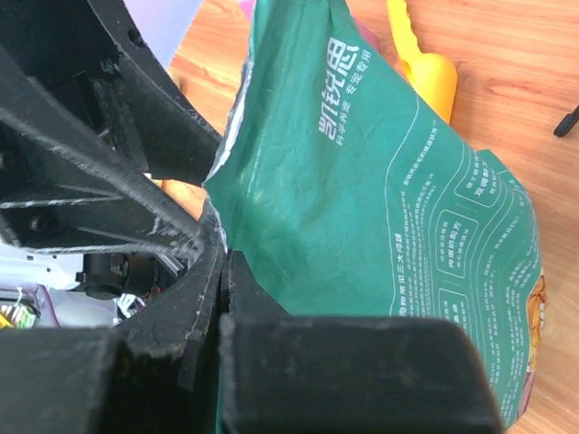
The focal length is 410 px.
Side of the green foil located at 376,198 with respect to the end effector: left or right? right
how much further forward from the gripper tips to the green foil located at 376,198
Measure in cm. about 3.5 cm
